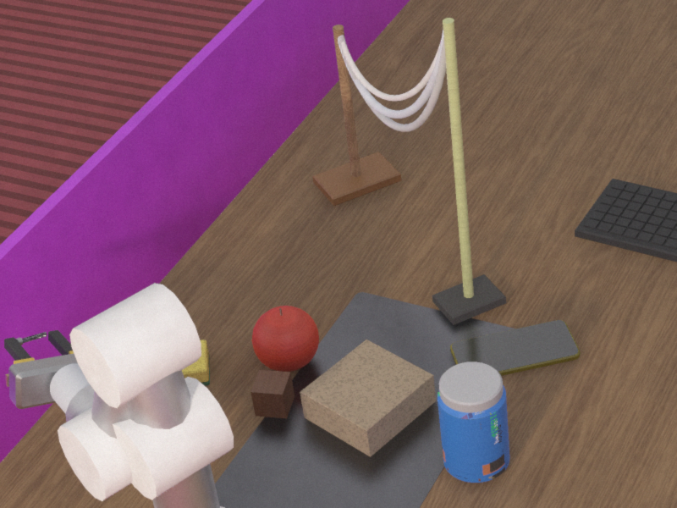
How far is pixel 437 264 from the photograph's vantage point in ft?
6.786

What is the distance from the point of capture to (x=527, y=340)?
1.914m

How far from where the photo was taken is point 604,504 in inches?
66.96

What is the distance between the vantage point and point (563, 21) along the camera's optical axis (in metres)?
2.540

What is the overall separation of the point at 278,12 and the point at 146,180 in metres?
0.431

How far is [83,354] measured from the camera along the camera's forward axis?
1.516 m

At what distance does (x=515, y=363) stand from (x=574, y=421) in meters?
0.115

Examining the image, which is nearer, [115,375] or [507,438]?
[115,375]

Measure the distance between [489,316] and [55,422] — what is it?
564 mm

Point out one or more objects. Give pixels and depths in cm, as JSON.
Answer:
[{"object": "box", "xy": [368, 397], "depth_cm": 181.3}, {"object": "phone", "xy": [520, 348], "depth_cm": 190.4}]

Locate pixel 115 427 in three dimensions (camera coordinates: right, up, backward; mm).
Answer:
(-224, -175, -1545)

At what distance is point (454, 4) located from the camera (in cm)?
262.4

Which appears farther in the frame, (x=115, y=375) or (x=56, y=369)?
(x=56, y=369)

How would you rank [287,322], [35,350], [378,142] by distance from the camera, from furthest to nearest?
[378,142] > [35,350] > [287,322]

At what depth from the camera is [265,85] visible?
100.69 inches

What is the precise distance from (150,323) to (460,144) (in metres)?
0.515

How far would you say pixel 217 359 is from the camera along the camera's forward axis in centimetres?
196.5

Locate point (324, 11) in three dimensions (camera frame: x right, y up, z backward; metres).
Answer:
(-0.024, 0.425, -2.694)
